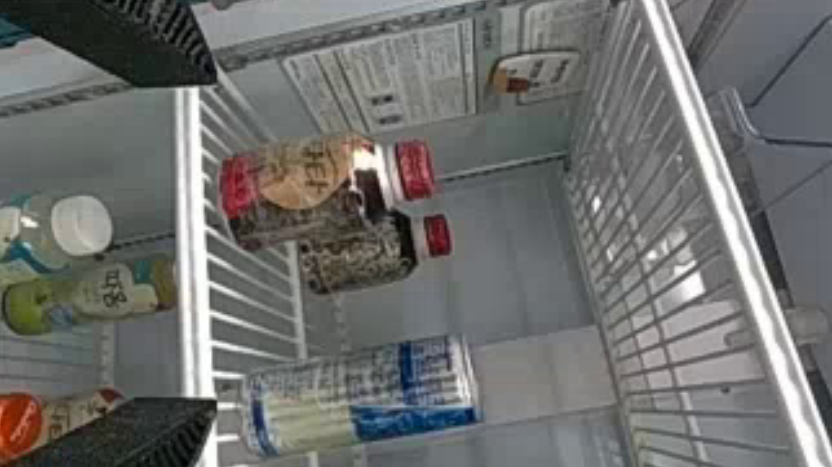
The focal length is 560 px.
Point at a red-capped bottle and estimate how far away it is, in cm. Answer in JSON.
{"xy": [311, 189], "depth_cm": 32.9}
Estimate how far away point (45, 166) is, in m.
0.48
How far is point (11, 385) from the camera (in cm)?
54.4
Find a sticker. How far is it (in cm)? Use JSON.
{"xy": [383, 83], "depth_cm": 44.9}
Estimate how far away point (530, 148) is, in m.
0.60
